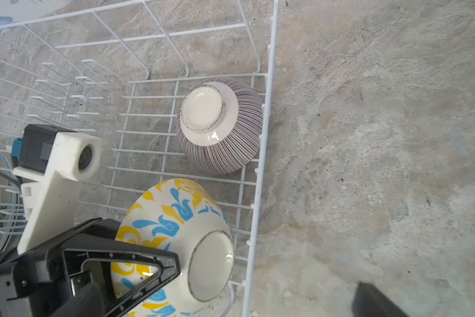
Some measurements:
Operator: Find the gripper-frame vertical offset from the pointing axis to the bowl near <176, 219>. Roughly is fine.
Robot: Down 6 cm.
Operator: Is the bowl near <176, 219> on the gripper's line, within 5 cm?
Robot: no
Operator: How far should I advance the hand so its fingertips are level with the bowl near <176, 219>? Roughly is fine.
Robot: Approx. 11 cm.
